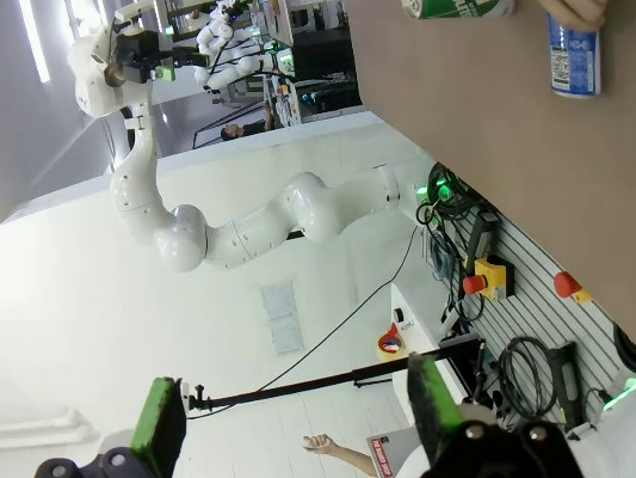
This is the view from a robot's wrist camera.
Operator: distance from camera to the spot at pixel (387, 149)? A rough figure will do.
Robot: 2.16 m
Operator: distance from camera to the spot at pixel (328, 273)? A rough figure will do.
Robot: 2.51 m
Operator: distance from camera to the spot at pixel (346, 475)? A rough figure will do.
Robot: 2.63 m
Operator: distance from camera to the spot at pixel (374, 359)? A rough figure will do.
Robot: 2.85 m
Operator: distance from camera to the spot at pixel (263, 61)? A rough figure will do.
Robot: 3.25 m
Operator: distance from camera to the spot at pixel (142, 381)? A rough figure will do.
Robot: 2.66 m
